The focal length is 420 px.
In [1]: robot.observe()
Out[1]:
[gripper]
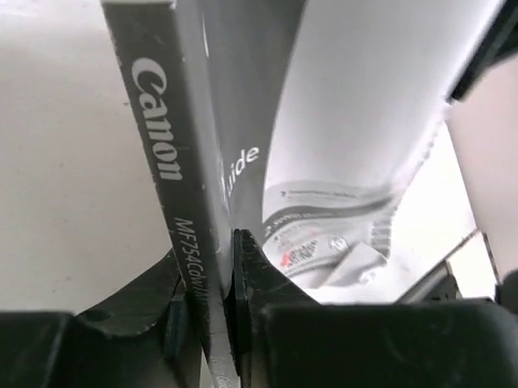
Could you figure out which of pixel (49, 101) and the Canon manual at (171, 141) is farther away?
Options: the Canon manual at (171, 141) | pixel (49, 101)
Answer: pixel (49, 101)
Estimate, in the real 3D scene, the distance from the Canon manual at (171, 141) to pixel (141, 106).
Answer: 0.008 m
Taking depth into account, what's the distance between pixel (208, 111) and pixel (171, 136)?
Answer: 0.007 m
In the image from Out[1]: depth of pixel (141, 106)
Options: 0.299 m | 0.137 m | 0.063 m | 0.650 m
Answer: 0.063 m
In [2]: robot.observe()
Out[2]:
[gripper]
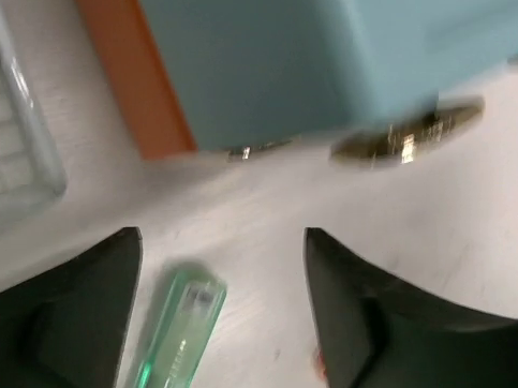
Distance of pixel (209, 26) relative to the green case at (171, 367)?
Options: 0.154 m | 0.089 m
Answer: 0.154 m
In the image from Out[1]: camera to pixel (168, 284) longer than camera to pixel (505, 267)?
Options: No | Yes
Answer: No
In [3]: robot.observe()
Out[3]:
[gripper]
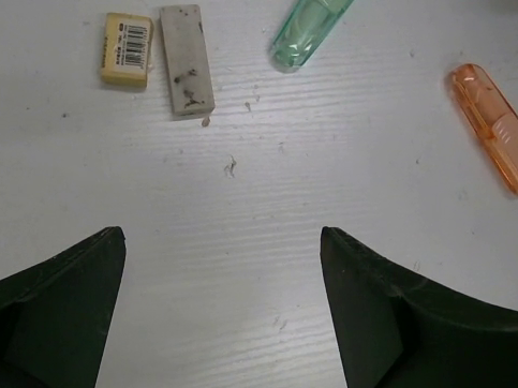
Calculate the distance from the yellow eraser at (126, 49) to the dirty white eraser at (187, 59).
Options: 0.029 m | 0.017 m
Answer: 0.029 m
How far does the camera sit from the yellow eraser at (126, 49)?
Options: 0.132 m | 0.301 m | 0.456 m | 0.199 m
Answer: 0.199 m
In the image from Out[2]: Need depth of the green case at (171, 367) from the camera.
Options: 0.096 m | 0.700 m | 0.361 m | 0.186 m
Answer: 0.186 m
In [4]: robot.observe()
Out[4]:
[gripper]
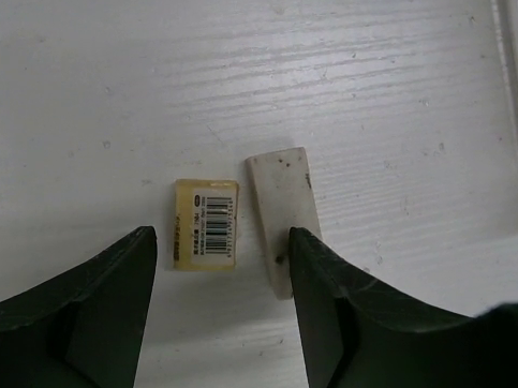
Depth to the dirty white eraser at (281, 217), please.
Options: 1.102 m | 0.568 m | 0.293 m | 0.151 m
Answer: 0.151 m
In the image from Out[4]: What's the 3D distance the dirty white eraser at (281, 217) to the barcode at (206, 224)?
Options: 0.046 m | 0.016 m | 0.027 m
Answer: 0.027 m
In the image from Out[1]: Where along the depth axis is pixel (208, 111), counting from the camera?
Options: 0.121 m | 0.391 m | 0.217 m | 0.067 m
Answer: 0.067 m
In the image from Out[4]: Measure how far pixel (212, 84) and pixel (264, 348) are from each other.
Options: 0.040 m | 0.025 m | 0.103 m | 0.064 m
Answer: 0.103 m
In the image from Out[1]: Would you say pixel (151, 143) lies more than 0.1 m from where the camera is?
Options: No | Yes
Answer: No
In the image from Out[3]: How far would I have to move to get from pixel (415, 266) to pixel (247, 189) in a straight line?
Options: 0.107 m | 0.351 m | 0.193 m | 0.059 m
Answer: 0.107 m
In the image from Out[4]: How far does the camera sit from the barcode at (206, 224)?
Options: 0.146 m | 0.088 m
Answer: 0.146 m
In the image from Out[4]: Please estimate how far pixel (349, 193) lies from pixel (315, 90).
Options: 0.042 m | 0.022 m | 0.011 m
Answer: 0.042 m
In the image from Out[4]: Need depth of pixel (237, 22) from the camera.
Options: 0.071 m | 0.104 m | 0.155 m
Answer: 0.155 m
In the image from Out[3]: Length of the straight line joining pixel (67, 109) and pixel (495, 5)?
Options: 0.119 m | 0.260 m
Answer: 0.260 m
